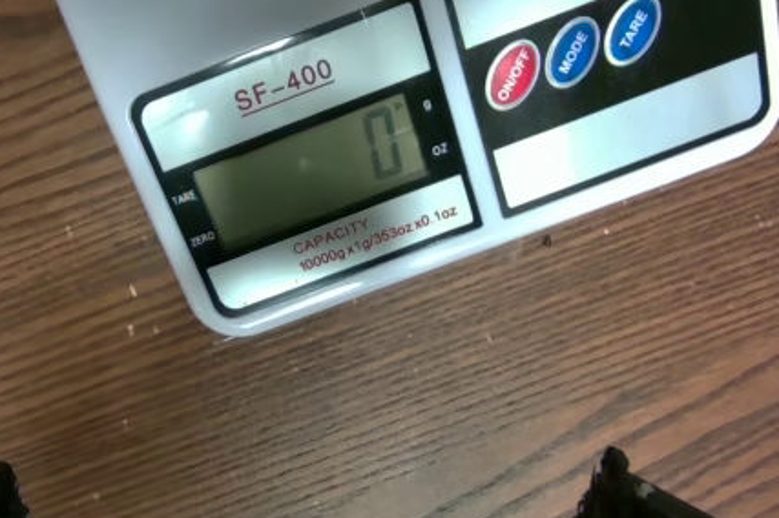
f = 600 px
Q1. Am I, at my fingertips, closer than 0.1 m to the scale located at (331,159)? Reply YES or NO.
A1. YES

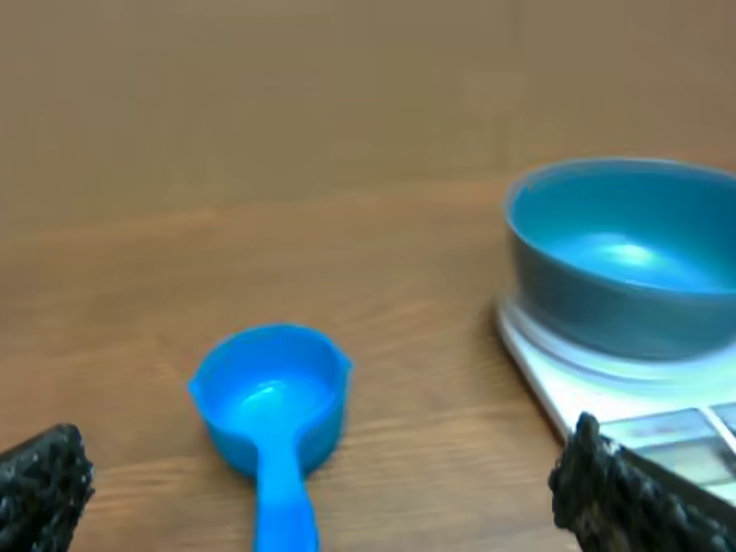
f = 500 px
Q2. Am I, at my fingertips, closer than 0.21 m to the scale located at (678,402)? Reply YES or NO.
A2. NO

